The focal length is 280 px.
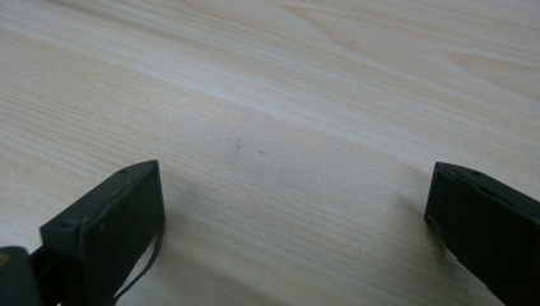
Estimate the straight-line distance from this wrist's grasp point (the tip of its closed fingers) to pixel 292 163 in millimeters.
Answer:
4

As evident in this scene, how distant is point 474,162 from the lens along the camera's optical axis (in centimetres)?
10.9

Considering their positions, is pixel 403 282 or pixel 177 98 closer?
pixel 403 282

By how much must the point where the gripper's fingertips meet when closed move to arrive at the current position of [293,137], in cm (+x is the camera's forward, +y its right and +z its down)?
(0.2, 0.1, -1.3)

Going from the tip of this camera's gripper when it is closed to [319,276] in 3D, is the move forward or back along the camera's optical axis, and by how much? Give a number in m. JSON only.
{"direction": "back", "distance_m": 0.022}

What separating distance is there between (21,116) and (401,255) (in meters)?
0.162

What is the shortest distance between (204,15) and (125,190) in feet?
0.385

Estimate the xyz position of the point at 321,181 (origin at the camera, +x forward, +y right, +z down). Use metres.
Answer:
(0.105, 0.020, 0.011)

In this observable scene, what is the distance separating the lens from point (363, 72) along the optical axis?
13.1 cm

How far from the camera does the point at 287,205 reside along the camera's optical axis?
10.1cm

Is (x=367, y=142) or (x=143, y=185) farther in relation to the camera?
(x=367, y=142)

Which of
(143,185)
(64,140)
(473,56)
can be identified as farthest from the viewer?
(473,56)

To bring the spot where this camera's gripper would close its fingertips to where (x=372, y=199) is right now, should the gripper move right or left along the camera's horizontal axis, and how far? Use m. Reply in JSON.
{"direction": "right", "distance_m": 0.029}

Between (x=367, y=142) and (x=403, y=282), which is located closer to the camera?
(x=403, y=282)

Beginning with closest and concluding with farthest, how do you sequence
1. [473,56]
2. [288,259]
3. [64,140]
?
[288,259], [64,140], [473,56]

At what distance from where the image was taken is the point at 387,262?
9.2 centimetres

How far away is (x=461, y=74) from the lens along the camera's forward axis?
0.130 meters

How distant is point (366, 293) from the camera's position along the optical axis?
8.8cm

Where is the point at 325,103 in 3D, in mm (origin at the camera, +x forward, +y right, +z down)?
(122, 25, -21)

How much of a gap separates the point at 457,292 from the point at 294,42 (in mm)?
122

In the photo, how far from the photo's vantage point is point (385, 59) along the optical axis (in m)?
0.134

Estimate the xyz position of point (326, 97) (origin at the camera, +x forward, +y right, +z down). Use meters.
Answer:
(0.123, 0.025, -0.025)

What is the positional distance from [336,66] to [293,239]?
3.27 inches

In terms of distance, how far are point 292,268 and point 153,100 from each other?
0.298 feet

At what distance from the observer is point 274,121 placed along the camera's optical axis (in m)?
0.117

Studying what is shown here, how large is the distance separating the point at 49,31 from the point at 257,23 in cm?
10.9

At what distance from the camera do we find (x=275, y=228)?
0.318ft
